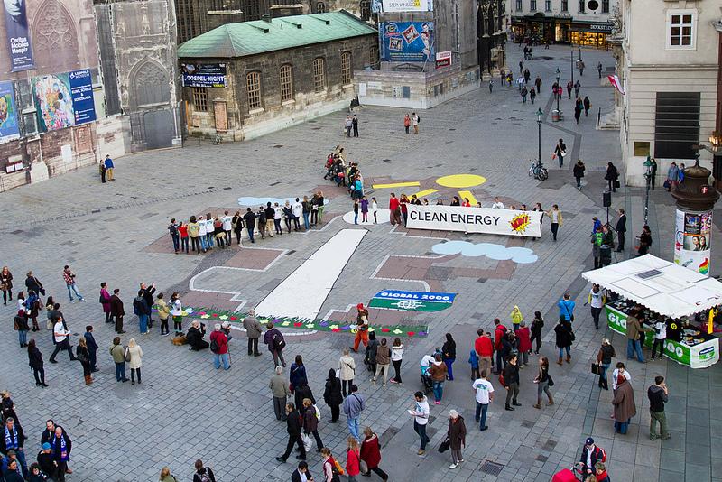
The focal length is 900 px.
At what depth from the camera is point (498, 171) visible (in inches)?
1762

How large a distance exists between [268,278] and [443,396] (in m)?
10.7

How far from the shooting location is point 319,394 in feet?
74.8

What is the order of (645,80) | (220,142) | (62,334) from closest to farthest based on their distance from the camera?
(62,334)
(645,80)
(220,142)

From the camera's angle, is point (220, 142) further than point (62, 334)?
Yes

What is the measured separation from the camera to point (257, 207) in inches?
1571

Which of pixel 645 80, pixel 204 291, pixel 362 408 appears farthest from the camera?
pixel 645 80

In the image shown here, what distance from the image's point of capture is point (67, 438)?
19.3m

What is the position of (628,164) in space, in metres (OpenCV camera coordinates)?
(12.02, -3.43, 40.34)

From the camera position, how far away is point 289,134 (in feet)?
185

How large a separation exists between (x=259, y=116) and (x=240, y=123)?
1820mm

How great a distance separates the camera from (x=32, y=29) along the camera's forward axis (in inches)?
1732

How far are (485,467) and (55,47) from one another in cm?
3520

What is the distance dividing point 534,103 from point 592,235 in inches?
1346

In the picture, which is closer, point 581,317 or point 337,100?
point 581,317

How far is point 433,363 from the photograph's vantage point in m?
21.7

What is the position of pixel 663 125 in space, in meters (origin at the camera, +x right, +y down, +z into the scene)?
(13.11, -4.98, 38.88)

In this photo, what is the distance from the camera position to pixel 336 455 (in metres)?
20.2

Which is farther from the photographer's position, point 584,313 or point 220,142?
point 220,142

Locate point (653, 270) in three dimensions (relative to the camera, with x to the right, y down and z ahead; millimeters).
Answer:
(8250, 826, 25297)

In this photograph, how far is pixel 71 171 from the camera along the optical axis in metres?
47.7

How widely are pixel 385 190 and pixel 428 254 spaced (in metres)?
9.71

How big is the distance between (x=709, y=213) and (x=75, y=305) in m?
20.3
